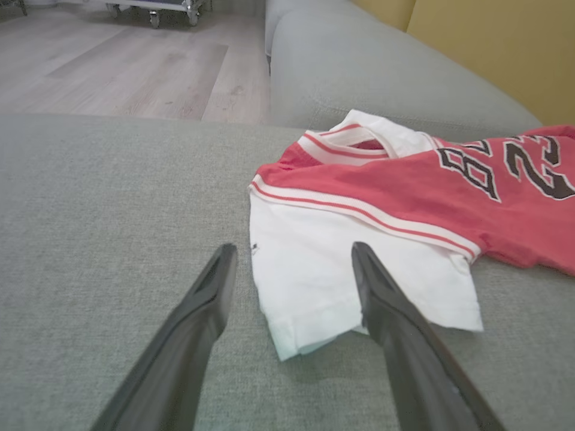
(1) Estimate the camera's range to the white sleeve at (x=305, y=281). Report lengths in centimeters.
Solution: about 15.4 cm
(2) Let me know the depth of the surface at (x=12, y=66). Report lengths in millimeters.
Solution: about 1308 mm
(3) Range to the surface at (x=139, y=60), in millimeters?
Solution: about 1543 mm
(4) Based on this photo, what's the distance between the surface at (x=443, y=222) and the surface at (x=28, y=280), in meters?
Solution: about 0.244 m
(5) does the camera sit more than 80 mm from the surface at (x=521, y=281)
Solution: yes
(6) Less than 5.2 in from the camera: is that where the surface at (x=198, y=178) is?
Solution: no
